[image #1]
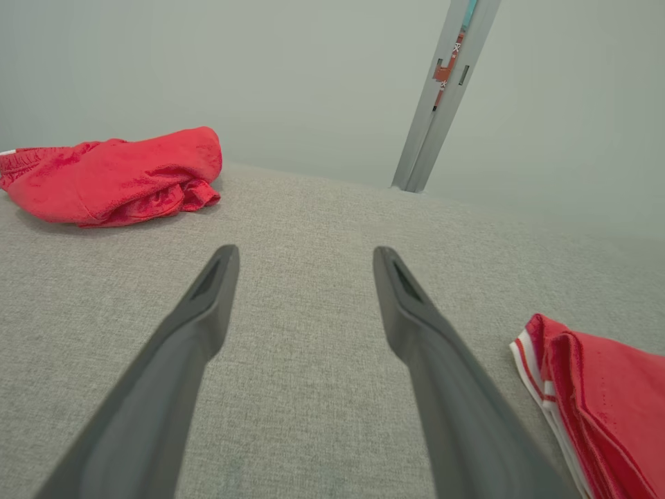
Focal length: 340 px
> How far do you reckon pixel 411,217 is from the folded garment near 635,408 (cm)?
I get 24.2 centimeters.
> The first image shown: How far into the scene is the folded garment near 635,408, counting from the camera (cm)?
It's about 19.5 centimeters away.
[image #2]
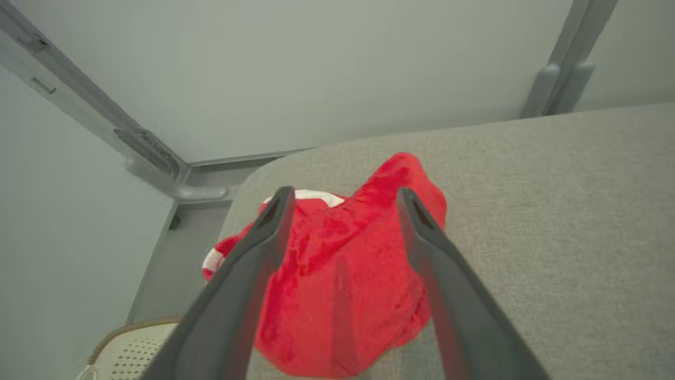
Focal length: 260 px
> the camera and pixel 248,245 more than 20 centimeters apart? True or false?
False
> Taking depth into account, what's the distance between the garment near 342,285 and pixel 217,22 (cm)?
Just about 50.6 centimeters.
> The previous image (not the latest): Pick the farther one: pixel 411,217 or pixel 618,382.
Looks like pixel 411,217.
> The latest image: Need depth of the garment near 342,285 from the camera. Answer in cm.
It's roughly 17.3 centimeters from the lens.
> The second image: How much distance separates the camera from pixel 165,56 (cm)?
About 51.5 centimeters.
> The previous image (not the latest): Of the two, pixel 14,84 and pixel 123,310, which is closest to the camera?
Pixel 123,310 is closer to the camera.
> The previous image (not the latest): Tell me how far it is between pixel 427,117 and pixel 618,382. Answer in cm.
Close to 59.4 centimeters.
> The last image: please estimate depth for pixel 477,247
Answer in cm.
The camera is 21.2 centimeters from pixel 477,247.
